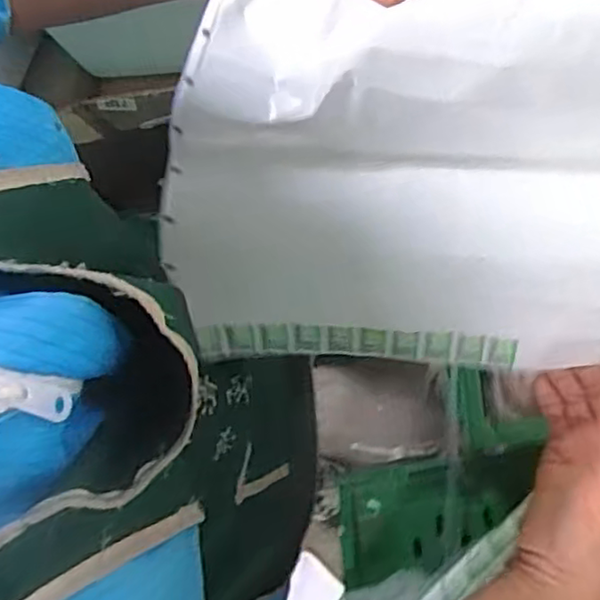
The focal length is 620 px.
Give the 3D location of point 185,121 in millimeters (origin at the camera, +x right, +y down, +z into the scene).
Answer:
(-60, -99, 341)

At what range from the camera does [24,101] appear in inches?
10.97

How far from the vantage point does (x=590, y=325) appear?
1.159 ft

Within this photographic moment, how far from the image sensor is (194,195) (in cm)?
37.0

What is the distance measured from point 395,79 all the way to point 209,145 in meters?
0.11

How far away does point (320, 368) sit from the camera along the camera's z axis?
1.29 meters

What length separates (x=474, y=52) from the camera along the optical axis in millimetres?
287

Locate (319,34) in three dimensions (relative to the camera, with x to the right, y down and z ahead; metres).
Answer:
(0.010, -0.142, 0.312)

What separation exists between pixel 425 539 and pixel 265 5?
1.727 ft

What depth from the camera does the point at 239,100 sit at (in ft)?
1.09

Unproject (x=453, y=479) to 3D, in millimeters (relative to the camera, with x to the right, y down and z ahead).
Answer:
(160, 171, 651)

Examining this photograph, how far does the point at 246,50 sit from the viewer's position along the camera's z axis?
0.33 metres

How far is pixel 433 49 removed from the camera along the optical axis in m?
0.29

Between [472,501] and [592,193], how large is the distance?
0.40 meters

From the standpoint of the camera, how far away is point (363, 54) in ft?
0.99
